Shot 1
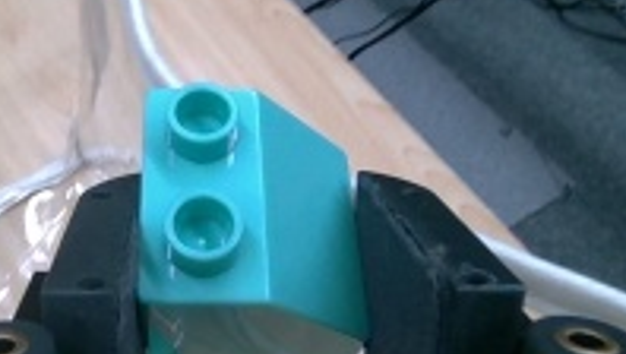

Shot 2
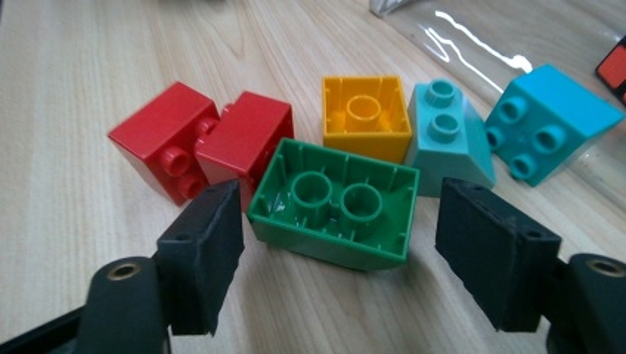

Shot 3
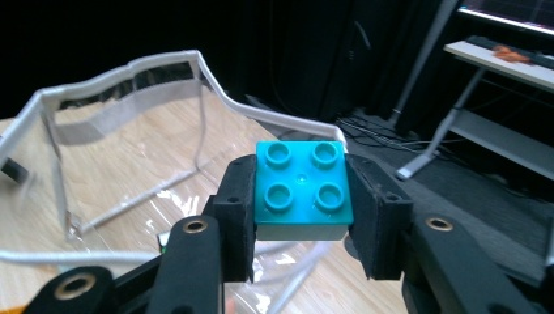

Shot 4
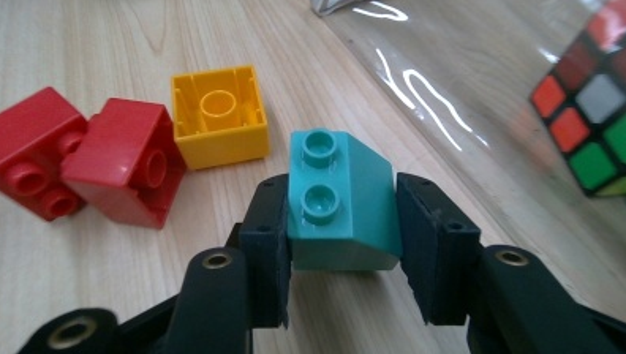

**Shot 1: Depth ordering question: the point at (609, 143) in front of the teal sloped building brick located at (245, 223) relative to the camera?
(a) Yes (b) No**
(b) No

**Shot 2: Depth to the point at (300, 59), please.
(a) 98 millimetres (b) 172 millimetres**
(b) 172 millimetres

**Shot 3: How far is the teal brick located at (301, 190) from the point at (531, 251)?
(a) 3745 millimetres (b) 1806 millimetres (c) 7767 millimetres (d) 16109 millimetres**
(b) 1806 millimetres

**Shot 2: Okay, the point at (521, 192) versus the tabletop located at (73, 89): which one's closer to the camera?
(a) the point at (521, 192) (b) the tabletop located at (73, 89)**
(a) the point at (521, 192)

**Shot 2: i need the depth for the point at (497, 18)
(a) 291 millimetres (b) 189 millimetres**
(b) 189 millimetres

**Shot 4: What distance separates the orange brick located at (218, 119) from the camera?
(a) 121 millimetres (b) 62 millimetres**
(a) 121 millimetres

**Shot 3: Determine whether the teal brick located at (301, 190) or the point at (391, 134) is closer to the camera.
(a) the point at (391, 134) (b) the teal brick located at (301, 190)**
(b) the teal brick located at (301, 190)

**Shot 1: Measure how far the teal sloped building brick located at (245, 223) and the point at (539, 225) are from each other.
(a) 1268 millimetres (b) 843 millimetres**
(a) 1268 millimetres

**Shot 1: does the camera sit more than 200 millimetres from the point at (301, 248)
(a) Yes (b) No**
(b) No

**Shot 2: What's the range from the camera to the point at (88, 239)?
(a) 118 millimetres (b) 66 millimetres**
(a) 118 millimetres

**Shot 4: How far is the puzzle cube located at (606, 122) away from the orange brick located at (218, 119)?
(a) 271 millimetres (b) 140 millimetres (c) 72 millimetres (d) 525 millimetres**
(b) 140 millimetres

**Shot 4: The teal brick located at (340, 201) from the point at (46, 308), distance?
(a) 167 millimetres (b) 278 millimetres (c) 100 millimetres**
(c) 100 millimetres

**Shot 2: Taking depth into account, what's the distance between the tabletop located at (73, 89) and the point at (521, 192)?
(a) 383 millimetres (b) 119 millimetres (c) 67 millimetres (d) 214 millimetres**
(d) 214 millimetres

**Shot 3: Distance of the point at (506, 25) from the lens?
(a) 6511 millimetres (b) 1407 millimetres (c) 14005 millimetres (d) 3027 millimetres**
(b) 1407 millimetres

